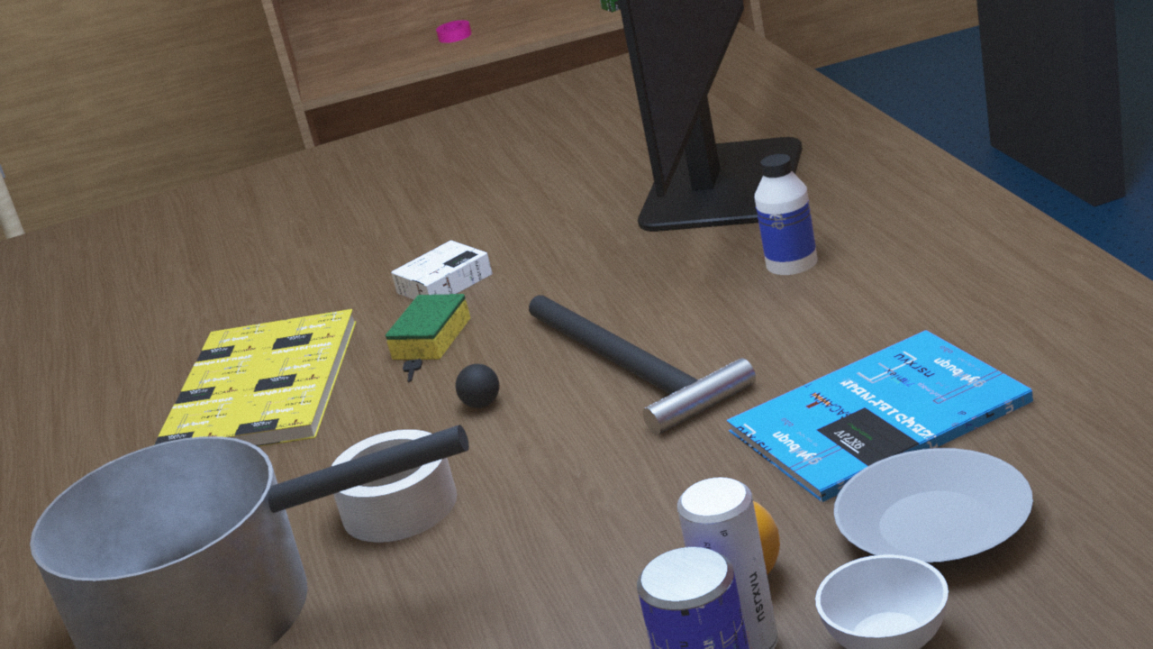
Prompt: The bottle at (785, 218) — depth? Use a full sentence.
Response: The bottle at (785, 218) lies at roughly 1.71 m from the camera.

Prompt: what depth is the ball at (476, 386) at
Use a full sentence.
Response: The estimated depth of the ball at (476, 386) from the camera is 1.60 m.

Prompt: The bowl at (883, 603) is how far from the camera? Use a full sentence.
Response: The camera is separated from the bowl at (883, 603) by 1.24 m.

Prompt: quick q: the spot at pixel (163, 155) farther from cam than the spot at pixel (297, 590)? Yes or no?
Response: yes

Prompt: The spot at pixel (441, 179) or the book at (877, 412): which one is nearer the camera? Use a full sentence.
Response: Of the spot at pixel (441, 179) and the book at (877, 412), the camera is closer to the book at (877, 412).

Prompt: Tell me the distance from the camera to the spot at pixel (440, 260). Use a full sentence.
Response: The spot at pixel (440, 260) is at a depth of 1.89 m.

